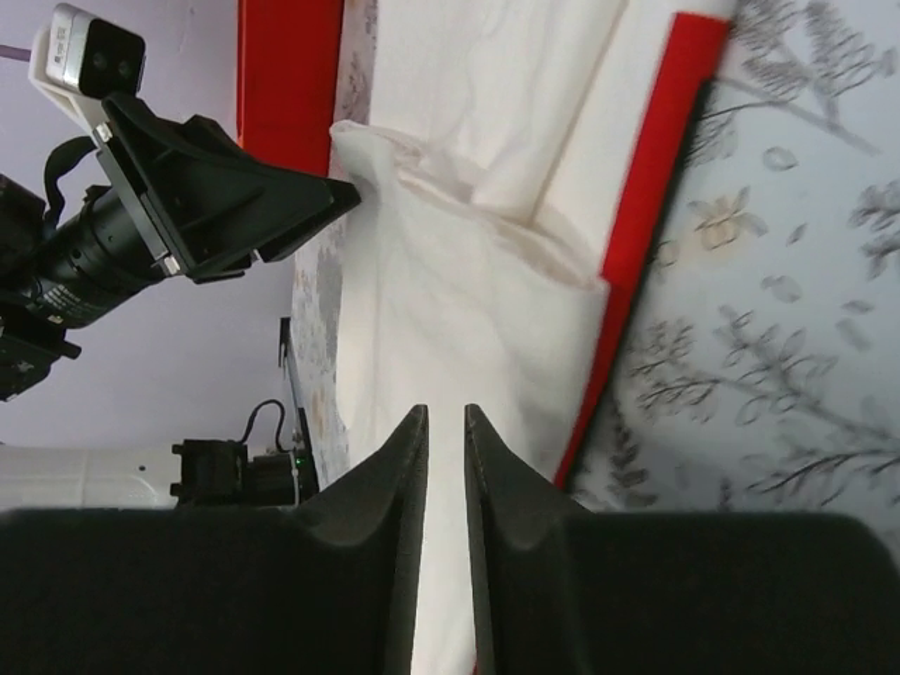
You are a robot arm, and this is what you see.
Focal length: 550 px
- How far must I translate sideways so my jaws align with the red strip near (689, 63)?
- 4.8 cm right.
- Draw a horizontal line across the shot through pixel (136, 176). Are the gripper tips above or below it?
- Below.
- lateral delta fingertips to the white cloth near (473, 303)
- 0.9 cm right.
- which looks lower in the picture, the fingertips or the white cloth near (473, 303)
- The fingertips.
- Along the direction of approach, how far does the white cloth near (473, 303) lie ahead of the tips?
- Around 4.4 cm.
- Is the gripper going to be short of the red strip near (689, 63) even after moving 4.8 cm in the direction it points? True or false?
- False.
